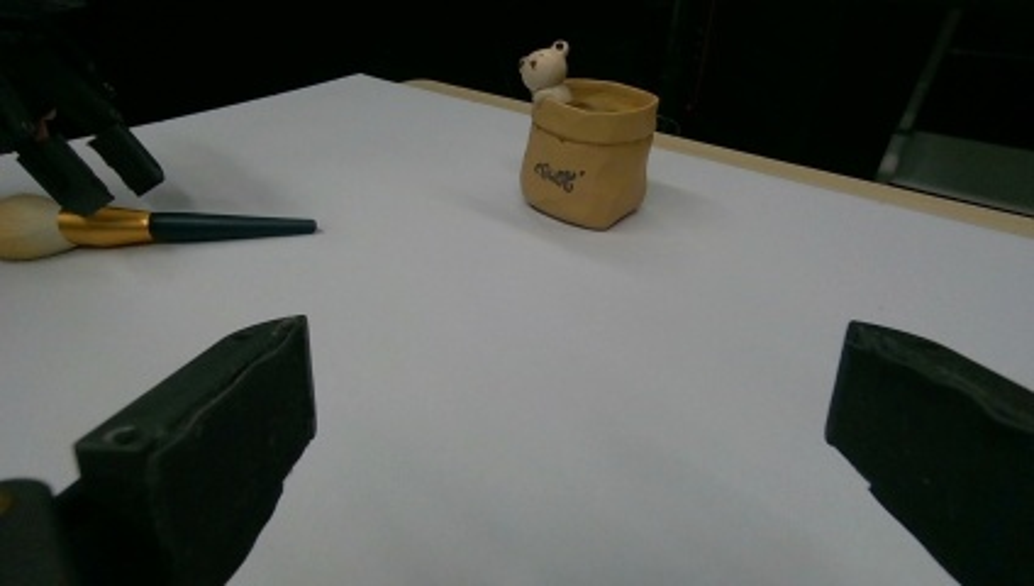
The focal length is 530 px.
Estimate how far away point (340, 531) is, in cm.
17.8
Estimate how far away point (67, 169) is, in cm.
28.8
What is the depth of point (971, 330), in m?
0.258
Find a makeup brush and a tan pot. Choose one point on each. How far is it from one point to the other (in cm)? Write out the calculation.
Makeup brush: at (45, 230), depth ≈ 31.4 cm
Tan pot: at (591, 137), depth ≈ 31.2 cm
Difference across the image ≈ 33.0 cm
Depth difference = 31.4 − 31.2 = 0.2 cm
Total distance = √(difference across the image² + depth difference²) = √(33.0² + 0.2²) = 33.0 cm
